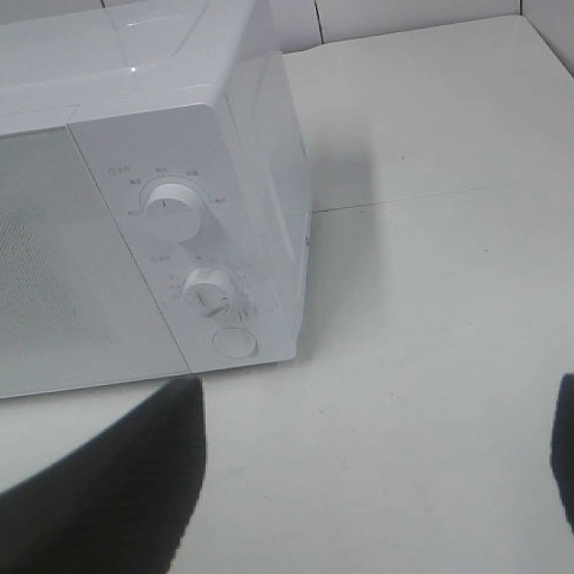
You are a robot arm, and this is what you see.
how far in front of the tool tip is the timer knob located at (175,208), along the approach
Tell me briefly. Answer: Approx. 28.2cm.
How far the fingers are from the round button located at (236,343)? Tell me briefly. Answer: Roughly 39.8cm.
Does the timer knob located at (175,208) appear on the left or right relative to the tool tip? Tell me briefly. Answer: For the timer knob located at (175,208), it's left.
